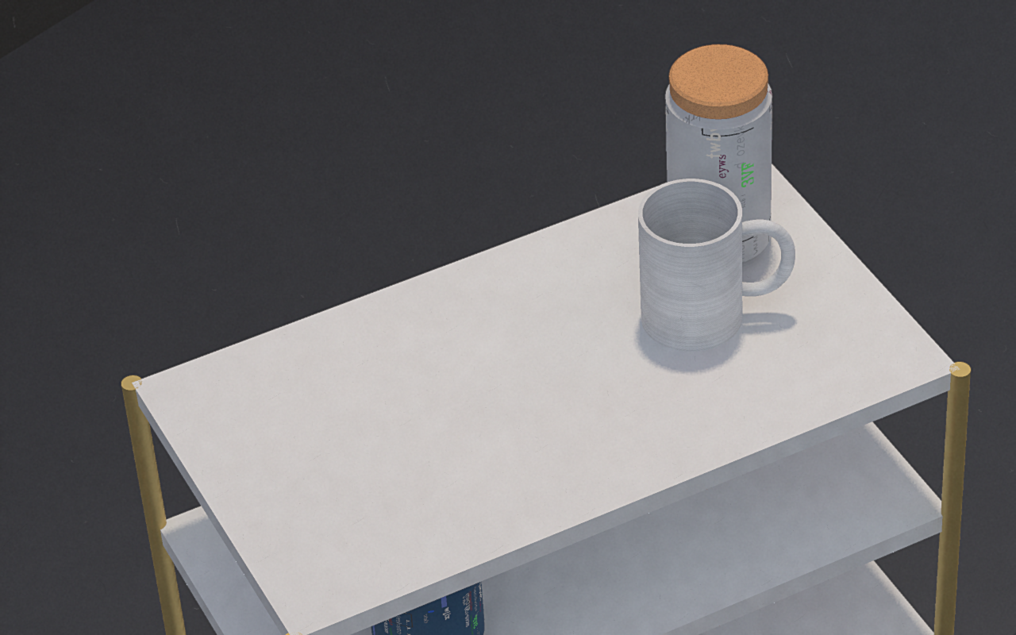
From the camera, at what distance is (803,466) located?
7.781 ft

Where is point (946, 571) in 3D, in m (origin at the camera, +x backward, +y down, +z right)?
(-2.361, 0.183, 0.317)

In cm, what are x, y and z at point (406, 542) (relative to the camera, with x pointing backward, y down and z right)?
(-214.1, 14.7, -6.6)

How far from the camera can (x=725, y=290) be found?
223.4cm

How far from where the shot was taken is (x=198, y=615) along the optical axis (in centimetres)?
250.5

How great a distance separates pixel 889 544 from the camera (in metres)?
2.319

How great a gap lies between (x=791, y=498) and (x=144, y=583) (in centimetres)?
52.4

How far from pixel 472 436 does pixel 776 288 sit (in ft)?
0.785

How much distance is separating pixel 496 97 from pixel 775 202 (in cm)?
62.6

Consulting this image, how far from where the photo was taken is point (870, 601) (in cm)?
246.1

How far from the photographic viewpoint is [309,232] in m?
2.829

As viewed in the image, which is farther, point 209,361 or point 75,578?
point 75,578

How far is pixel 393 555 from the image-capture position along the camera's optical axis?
83.98 inches

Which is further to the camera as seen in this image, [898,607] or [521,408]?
[898,607]

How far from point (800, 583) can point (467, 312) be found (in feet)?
0.990

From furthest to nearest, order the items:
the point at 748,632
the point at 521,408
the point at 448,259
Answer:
the point at 448,259 > the point at 748,632 > the point at 521,408

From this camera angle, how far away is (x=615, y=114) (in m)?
2.927
